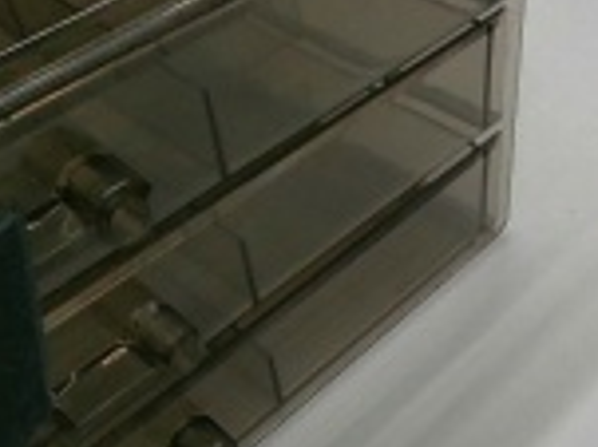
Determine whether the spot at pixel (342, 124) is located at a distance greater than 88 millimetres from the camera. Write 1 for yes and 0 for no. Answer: 1
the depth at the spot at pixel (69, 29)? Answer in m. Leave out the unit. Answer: 0.124
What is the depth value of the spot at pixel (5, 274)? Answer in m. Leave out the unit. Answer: 0.084
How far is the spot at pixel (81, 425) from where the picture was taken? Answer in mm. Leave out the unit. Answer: 141
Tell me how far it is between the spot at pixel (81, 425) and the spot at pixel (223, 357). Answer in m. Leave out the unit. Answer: 0.036
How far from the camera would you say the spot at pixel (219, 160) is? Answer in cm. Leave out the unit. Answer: 14.6
